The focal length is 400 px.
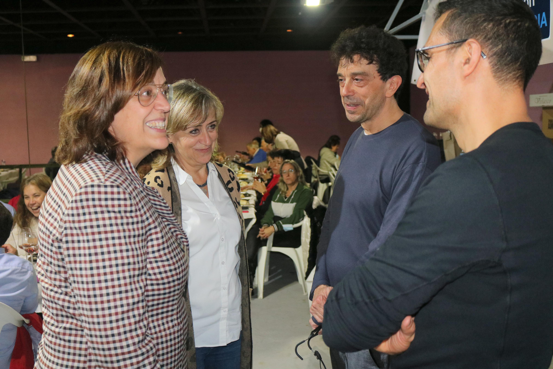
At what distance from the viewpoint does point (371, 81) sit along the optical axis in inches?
66.1

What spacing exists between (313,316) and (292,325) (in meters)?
2.33

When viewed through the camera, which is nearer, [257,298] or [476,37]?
[476,37]

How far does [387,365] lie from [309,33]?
1020 cm

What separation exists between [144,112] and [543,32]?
2190 millimetres

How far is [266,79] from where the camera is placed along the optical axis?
11.0m

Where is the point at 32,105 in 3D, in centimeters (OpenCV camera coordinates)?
(-623, -202, 1016)

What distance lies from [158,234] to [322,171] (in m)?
6.64

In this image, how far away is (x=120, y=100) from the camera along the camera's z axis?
40.8 inches

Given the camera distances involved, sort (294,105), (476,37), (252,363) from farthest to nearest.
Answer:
(294,105) → (252,363) → (476,37)

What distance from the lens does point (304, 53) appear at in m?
11.0

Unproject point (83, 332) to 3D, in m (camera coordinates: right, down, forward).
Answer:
(-0.47, 0.36, 0.96)

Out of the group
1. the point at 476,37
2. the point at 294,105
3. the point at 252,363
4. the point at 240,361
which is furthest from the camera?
the point at 294,105

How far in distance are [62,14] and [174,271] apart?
9.00 meters

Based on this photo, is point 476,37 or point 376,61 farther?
point 376,61

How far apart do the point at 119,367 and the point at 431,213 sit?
774 millimetres

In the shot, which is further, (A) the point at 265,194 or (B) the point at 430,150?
(A) the point at 265,194

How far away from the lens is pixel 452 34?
868mm

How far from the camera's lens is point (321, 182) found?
704 centimetres

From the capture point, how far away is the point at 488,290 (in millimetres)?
710

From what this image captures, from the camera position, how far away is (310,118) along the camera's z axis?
11188mm

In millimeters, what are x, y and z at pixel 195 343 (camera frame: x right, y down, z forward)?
(-310, 609, 1524)

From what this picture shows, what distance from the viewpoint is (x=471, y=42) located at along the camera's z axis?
828mm
